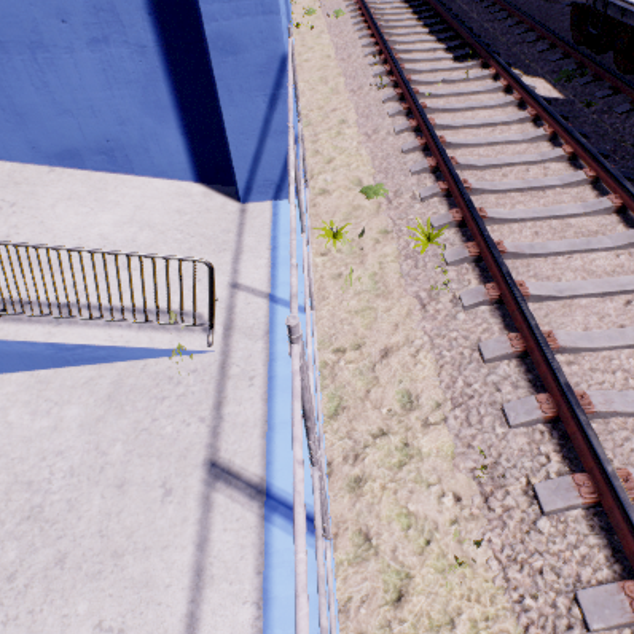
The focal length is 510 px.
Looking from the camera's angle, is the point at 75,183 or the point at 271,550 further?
the point at 75,183

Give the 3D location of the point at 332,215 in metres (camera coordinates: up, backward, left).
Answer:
(1.43, -7.17, -0.23)

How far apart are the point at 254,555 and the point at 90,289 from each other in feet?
11.5

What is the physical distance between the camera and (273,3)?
584cm

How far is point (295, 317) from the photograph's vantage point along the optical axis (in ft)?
7.68

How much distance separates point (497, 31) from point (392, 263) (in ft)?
35.1

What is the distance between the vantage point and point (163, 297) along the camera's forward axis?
19.1 ft

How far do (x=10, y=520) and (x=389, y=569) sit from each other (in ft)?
9.75

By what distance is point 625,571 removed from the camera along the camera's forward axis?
333 centimetres

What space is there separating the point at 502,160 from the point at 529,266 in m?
2.60

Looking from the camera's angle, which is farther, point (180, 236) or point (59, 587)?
point (180, 236)

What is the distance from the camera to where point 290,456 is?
432 cm

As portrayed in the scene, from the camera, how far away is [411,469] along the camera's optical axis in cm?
417

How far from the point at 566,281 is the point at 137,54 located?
5.96m

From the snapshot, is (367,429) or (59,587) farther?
(367,429)

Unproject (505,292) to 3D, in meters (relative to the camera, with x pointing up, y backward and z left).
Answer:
(0.26, -5.27, -2.00)

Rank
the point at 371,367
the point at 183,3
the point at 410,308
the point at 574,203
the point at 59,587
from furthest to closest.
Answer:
1. the point at 574,203
2. the point at 183,3
3. the point at 410,308
4. the point at 371,367
5. the point at 59,587

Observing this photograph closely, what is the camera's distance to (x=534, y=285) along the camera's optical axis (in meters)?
5.39

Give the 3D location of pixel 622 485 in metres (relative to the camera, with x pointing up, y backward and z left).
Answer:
(-1.18, -3.48, -2.15)

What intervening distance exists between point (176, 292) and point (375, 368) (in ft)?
8.14

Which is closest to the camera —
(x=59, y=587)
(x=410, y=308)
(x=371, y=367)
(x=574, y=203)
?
(x=59, y=587)

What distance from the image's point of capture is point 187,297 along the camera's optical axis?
5.87 meters

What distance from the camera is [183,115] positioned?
7.14m
